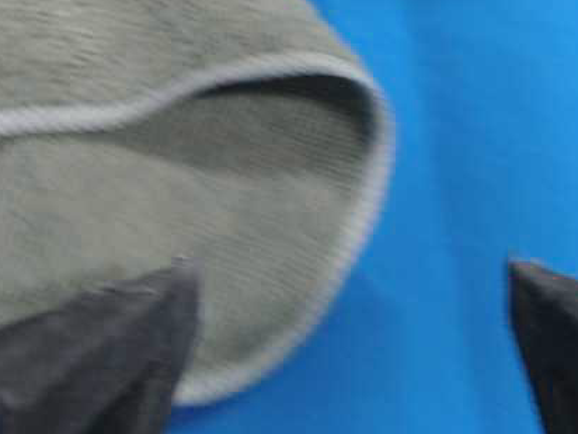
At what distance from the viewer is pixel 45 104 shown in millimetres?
189

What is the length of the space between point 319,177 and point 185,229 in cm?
3.1

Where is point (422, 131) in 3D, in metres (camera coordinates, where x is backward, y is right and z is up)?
(-0.209, 0.031, 0.020)

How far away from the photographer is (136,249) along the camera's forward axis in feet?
0.625

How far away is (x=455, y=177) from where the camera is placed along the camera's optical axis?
8.07 inches

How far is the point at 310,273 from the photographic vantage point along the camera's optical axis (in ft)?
0.626

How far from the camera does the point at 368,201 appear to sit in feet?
0.629

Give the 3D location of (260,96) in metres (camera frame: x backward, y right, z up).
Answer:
(-0.196, -0.006, 0.026)

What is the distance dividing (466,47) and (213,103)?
2.53 inches

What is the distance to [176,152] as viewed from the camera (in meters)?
0.196

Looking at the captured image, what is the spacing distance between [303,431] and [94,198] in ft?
0.218

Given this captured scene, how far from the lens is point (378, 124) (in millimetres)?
192

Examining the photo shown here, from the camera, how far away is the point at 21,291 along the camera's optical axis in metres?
0.187

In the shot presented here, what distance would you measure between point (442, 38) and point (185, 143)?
6.8cm

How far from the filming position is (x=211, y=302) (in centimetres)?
18.9

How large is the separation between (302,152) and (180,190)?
28mm

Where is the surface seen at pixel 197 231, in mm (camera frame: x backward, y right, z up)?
(-193, -20, -3)

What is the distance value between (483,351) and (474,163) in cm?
4.4
